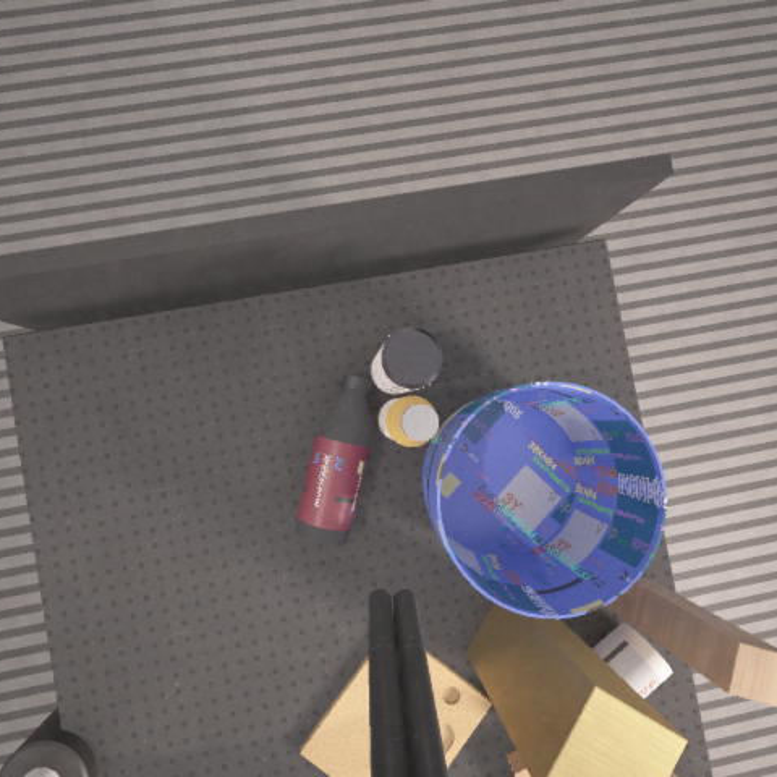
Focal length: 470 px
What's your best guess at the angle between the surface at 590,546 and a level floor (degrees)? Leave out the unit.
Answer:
85
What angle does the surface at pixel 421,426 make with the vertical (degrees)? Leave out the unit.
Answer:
90
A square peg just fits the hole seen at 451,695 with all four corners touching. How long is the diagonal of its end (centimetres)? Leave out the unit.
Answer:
2
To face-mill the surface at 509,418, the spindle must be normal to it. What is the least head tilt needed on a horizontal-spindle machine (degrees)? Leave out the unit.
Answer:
90
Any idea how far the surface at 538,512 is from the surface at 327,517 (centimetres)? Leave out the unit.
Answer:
24
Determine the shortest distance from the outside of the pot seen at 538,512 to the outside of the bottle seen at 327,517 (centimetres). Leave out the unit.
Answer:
6
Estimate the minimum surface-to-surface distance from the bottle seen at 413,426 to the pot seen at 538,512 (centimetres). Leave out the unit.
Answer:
1
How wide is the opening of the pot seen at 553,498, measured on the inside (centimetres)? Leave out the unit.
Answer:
19
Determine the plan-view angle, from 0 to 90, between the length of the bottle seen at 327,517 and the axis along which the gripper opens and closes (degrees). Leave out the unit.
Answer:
77
